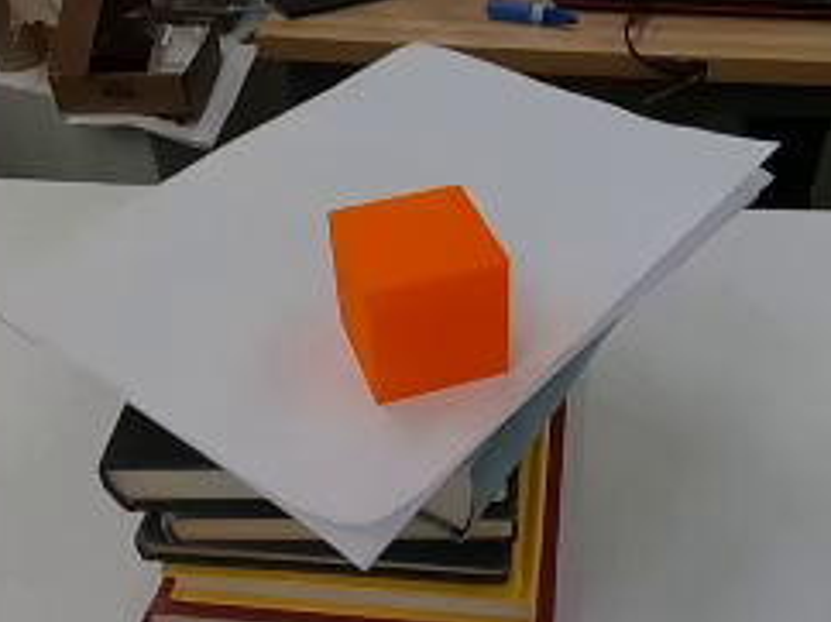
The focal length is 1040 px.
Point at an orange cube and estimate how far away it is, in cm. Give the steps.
Pixel: (417, 290)
Edge pixels: (404, 194), (446, 385)
Apparent span = sqrt((446 - 404)^2 + (385 - 194)^2) = 196 px
Actual span: about 6.9 cm
Depth = focal length * actual span / apparent span = 1040 * 6.9 / 196 = 36.6 cm
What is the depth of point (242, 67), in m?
1.660
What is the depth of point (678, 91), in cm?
120.5
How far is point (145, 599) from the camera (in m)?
0.513
